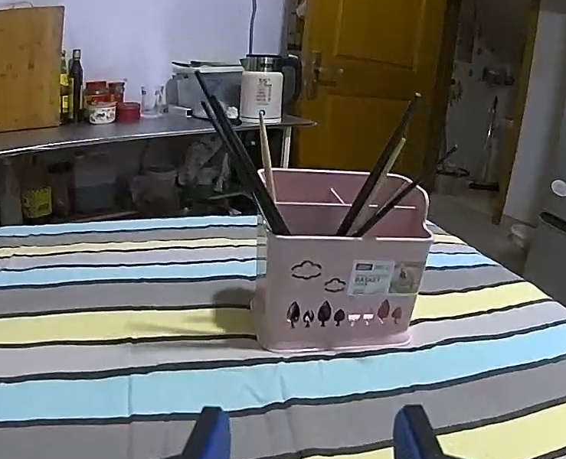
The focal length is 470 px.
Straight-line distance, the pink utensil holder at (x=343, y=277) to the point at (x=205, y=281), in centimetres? About 18.0 cm.
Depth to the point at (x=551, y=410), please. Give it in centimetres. Looks like 33.7 cm.
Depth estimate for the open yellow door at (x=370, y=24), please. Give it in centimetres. About 183.7 cm from the camera.
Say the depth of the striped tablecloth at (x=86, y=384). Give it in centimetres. The depth is 33.8 cm.
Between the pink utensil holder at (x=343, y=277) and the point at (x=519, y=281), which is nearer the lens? The pink utensil holder at (x=343, y=277) is nearer.
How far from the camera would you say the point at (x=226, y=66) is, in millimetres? It's about 1729 mm away.
